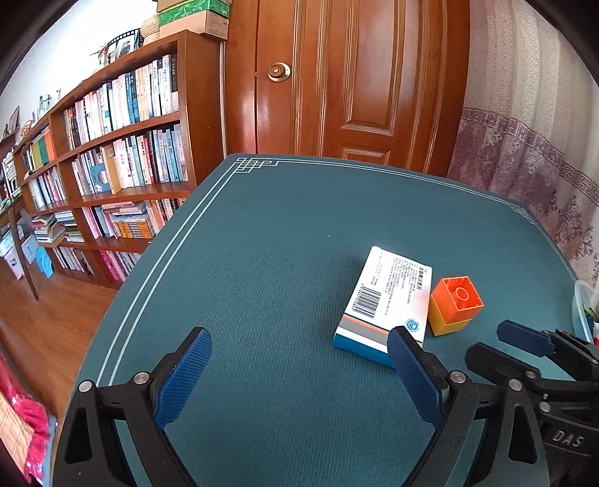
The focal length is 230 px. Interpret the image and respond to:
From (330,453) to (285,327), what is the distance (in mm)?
99

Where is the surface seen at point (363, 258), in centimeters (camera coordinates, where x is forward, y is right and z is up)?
(22.7, 6.4, -1.5)

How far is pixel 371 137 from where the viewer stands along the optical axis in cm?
72.5

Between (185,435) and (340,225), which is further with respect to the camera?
(340,225)

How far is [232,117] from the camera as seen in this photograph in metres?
0.719

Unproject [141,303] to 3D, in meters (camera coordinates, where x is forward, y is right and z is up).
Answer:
(0.172, -0.146, -0.052)

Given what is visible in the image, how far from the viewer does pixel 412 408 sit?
0.114m

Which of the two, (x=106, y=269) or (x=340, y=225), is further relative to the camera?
(x=106, y=269)

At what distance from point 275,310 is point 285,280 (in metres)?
0.032

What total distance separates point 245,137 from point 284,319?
2.512 feet

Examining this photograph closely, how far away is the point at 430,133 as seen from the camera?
2.226ft

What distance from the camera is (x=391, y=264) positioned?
0.629ft

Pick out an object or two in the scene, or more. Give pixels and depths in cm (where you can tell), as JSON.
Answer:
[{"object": "patterned curtain", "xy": [524, 150]}, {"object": "teal table mat", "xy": [262, 262], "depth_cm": 21.9}, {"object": "bookcase", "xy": [112, 157]}, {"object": "wooden door", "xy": [356, 75], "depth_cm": 59.6}, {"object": "yellow block", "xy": [447, 327], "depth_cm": 14.6}]

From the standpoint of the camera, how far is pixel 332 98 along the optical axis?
0.655 metres

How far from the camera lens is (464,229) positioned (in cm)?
28.3

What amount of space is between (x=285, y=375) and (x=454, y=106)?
946 millimetres

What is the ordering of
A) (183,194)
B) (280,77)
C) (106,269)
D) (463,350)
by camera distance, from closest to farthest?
(463,350) → (280,77) → (183,194) → (106,269)

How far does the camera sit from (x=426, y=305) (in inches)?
6.24
